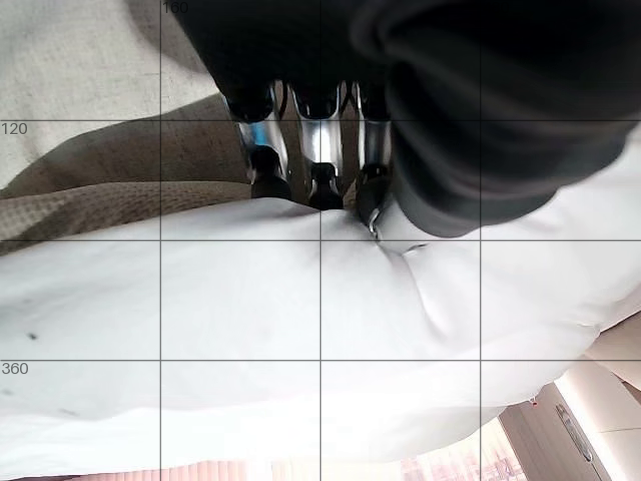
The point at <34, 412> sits 4.8 inches from the camera.
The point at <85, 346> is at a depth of 4.6 inches.
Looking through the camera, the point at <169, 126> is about 6.9 inches away.
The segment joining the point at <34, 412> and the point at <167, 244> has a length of 3.4 inches.
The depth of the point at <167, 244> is 4.7 inches.
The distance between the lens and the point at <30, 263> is 4.6 inches.
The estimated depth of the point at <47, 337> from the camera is 4.6 inches.
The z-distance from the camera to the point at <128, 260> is 4.7 inches.
